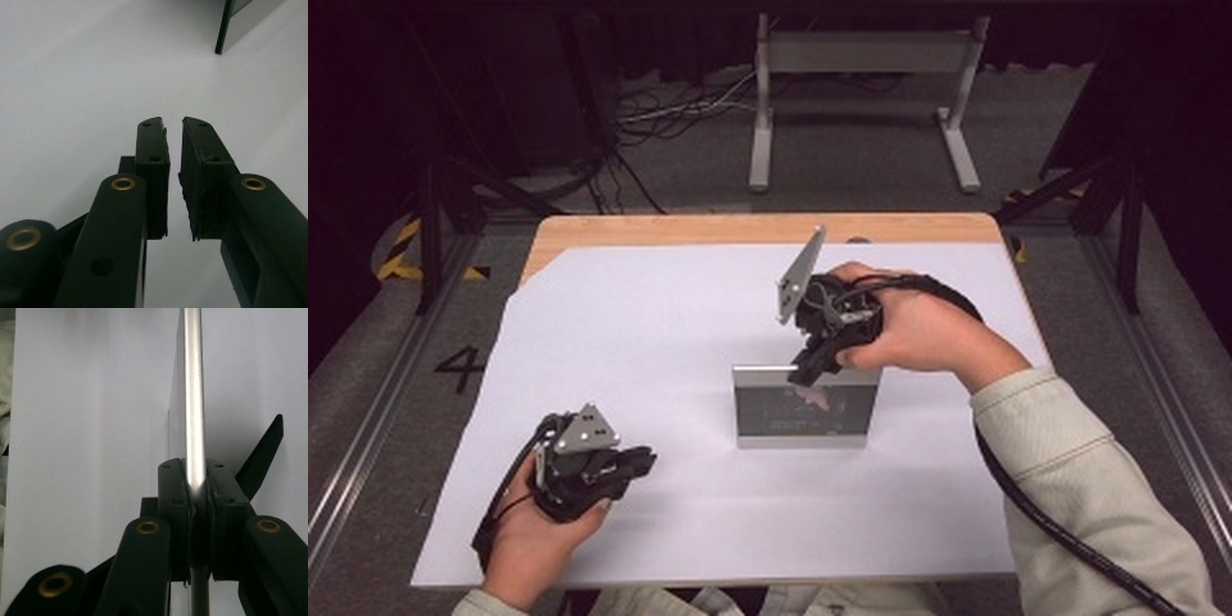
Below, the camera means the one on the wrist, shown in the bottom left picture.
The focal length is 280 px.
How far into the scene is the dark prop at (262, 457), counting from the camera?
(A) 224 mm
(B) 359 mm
(A) 224 mm
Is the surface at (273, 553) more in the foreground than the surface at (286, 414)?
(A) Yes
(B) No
(A) Yes
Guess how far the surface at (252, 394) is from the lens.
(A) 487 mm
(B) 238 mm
(B) 238 mm
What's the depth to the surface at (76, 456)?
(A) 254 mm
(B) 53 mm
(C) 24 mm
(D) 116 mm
(A) 254 mm
